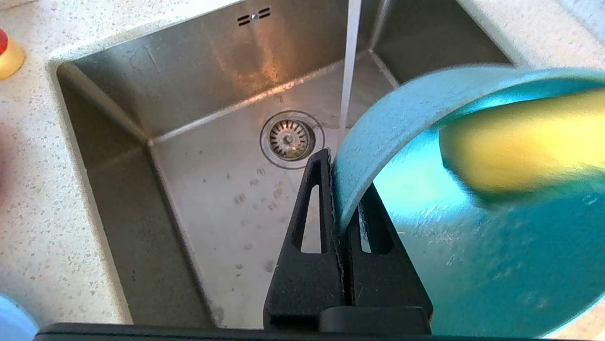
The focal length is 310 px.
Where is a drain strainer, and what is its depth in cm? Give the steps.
Location: (293, 131)
Edge pixels: (268, 160), (312, 117)
Size in the image = √((312 − 268)² + (160 − 117)²) = 62 px
Physical size ≈ 11.7 cm
Depth = focal length × physical size / size in the image = 310 × 11.7 / 62 = 58.5 cm
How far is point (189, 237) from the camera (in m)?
0.50
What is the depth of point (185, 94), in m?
0.51
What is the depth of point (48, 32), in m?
0.37
